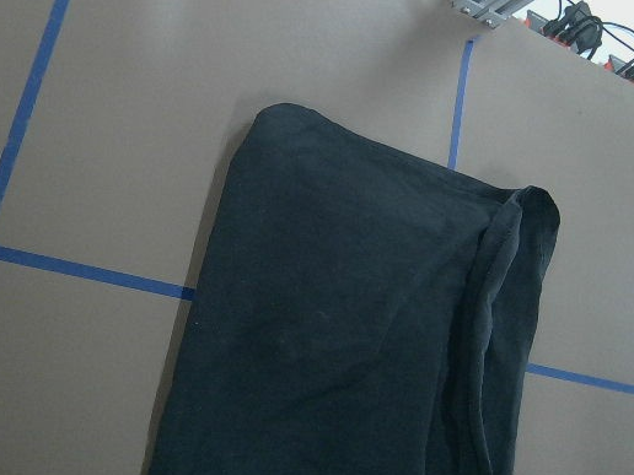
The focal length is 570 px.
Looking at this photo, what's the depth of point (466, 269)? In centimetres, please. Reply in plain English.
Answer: 57.8 cm from the camera.
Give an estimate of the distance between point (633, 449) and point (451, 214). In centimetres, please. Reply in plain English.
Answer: My estimate is 37.0 cm.
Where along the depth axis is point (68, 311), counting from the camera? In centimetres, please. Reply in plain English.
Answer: The camera is 42.9 cm from point (68, 311).
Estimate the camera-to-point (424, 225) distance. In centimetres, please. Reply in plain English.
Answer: It's 56.7 cm away.
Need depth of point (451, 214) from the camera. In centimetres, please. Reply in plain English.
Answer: Maybe 58.3 cm.
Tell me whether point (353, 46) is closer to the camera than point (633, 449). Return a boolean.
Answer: True
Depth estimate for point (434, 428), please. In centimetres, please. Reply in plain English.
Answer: That's 55.1 cm.
